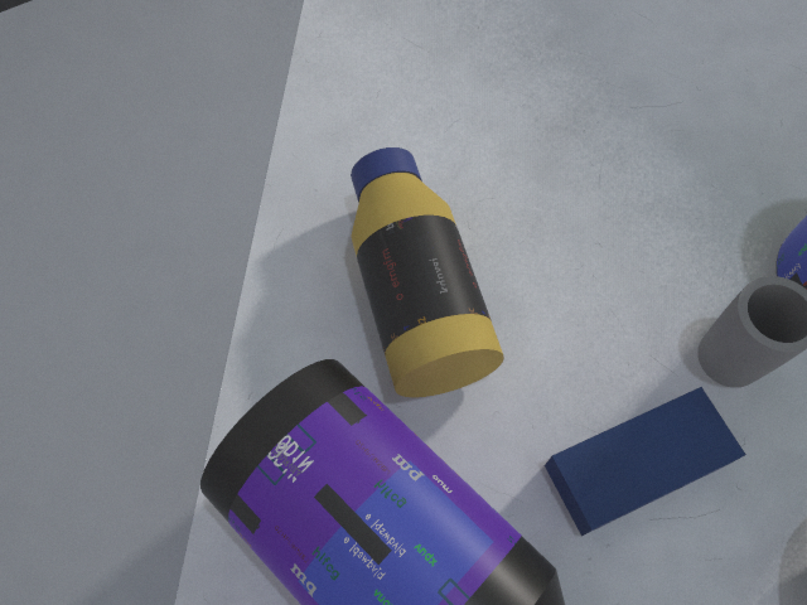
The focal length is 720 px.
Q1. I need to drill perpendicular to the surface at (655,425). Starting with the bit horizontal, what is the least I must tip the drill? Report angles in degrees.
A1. 90

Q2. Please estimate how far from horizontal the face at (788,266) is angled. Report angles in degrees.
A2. 90

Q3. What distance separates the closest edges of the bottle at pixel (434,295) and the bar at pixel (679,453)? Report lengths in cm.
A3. 4.1

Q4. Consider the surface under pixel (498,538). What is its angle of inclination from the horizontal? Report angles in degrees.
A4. 46

